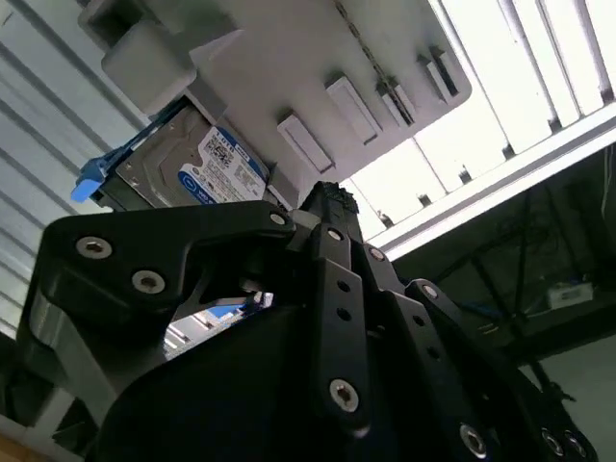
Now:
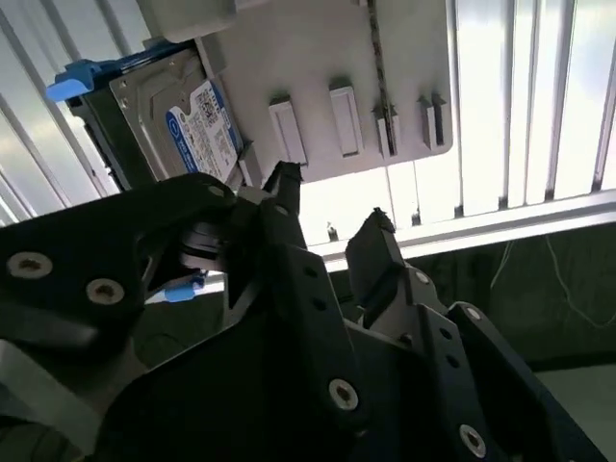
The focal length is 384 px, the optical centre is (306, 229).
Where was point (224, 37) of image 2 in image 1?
[215, 82]
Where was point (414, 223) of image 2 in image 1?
[464, 181]
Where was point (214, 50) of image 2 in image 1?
[210, 98]
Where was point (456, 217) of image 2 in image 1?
[508, 158]
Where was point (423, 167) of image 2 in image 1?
[451, 122]
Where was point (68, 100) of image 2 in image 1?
[92, 196]
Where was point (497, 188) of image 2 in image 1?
[543, 111]
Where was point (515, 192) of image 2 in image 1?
[564, 108]
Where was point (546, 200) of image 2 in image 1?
[605, 103]
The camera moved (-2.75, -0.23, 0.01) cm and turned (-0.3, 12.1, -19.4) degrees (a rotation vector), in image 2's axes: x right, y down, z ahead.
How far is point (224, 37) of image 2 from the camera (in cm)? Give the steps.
Same point in image 1: (215, 82)
Lens distortion: small
Without the rotation = (215, 82) rotated by (0.3, -12.1, 19.4) degrees = (185, 33)
Parallax in x = 185 - 224 = -39 px
Pixels from centre = 185 - 306 = -121 px
Depth = (focal length * move right - pixels from centre * move ahead) / parallax = (384 * (-2.75) - (-121) * 0.01) / (-39) = (-1056 - (-1.21)) / (-39) = -1054.79 / (-39) = 27.0 cm
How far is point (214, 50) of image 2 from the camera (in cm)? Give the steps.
Same point in image 1: (210, 98)
Lens distortion: small
Without the rotation = (210, 98) rotated by (0.3, -12.1, 19.4) degrees = (174, 47)
Parallax in x = 174 - 214 = -40 px
Pixels from centre = 174 - 306 = -132 px
Depth = (focal length * move right - pixels from centre * move ahead) / parallax = (384 * (-2.75) - (-132) * 0.01) / (-40) = (-1056 - (-1.32)) / (-40) = -1054.68 / (-40) = 26.4 cm
